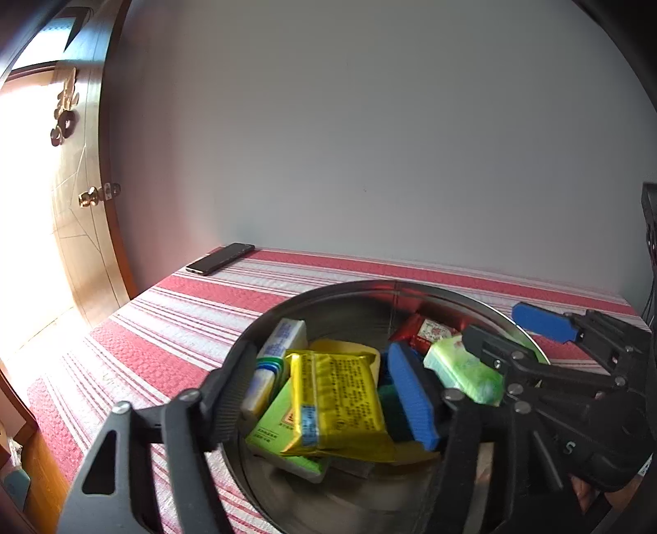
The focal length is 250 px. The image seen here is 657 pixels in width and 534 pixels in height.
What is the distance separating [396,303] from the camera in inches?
10.76

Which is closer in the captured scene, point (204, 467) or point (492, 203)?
point (204, 467)

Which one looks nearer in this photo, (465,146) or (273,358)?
(273,358)

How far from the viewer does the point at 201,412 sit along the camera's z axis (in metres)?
0.066

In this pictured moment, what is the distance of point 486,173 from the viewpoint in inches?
13.92

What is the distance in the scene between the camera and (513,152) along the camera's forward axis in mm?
312

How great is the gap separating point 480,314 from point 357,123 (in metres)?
0.376

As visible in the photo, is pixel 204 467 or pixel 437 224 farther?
pixel 437 224

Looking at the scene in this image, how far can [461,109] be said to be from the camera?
1.033 feet

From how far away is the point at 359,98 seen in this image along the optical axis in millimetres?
363

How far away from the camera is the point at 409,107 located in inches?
13.59

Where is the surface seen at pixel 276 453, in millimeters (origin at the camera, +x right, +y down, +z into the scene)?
(-25, 94, 113)

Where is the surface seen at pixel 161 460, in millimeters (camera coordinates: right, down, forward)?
(-128, 143, 131)

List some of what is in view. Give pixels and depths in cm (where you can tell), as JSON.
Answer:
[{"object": "round metal bowl", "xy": [329, 288], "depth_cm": 25.7}, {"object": "wooden door", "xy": [82, 230]}, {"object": "light green box", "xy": [279, 427], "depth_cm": 12.5}, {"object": "yellow foil packet", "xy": [337, 403]}, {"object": "phone", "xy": [220, 259], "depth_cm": 48.3}]

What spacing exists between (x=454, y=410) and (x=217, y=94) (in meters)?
0.655

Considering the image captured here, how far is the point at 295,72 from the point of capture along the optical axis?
1.196ft

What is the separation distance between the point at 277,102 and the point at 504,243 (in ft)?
1.744

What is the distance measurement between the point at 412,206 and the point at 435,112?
0.614ft
